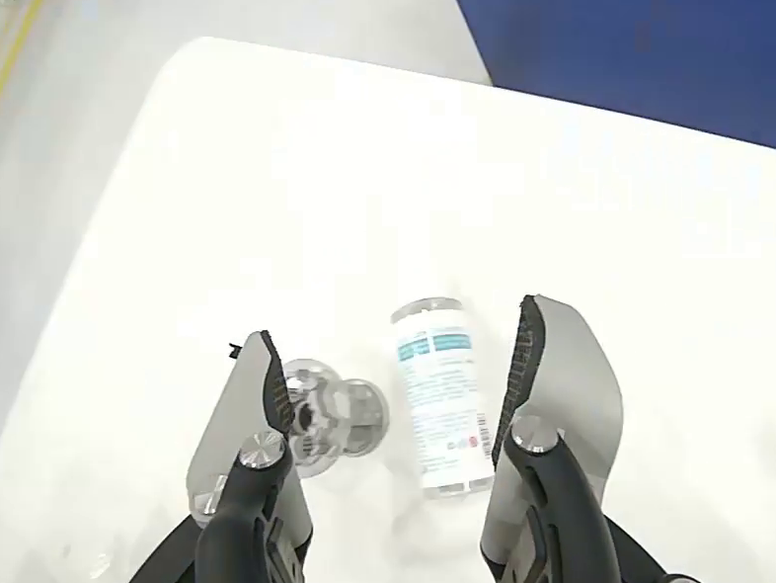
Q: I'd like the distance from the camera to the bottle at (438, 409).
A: 21.8 cm
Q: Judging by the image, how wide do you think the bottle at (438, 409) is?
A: 3.6 cm
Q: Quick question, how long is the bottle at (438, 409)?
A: 9.0 cm
